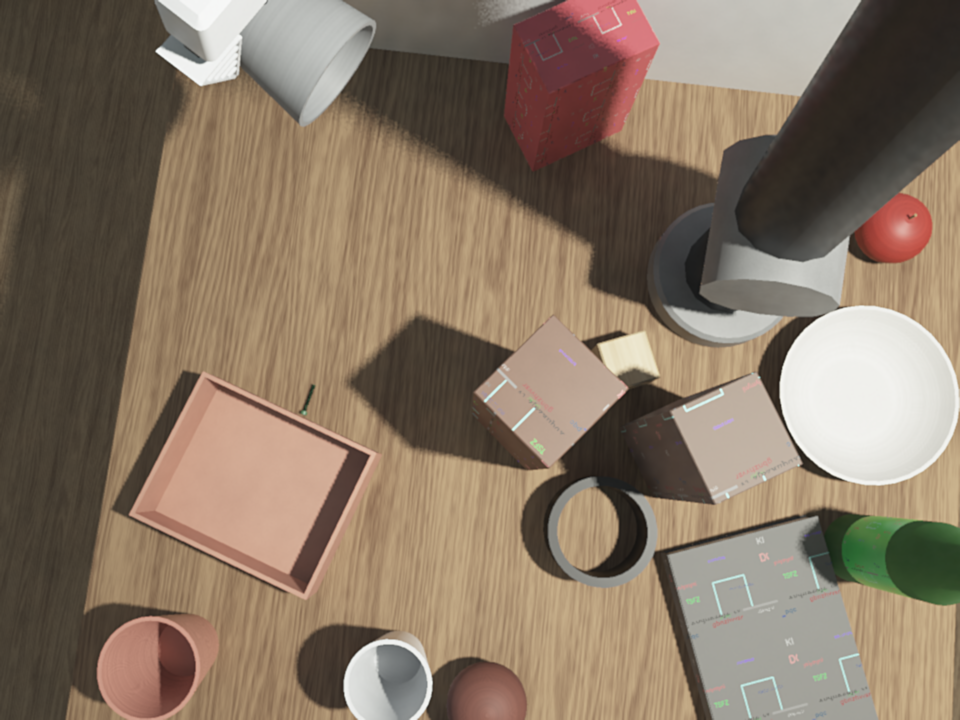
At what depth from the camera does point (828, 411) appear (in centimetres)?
76.8

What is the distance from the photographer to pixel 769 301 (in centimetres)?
62.7

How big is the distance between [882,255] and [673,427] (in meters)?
0.316

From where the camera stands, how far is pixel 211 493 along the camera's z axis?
75.1 centimetres

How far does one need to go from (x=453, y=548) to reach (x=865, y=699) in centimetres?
36.9

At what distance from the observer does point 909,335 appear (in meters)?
0.755

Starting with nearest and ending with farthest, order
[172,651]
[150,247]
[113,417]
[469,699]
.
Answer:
[469,699], [172,651], [150,247], [113,417]

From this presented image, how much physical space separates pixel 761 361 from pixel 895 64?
0.462 meters

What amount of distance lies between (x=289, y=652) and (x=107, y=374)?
992 millimetres

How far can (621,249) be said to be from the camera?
79.0cm

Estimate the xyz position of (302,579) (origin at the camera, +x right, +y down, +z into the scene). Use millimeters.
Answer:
(-156, 192, 742)

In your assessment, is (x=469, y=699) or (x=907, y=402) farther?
(x=907, y=402)

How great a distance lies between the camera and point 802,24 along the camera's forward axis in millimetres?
694

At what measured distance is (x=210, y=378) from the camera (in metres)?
0.719

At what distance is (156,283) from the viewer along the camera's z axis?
2.558ft

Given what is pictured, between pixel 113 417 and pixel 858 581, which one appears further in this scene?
pixel 113 417

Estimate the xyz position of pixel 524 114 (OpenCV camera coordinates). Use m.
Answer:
(0.038, -0.212, 0.731)

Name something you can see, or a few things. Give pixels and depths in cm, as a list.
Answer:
- bowl (869, 395): 77.0 cm
- tray (256, 485): 75.3 cm
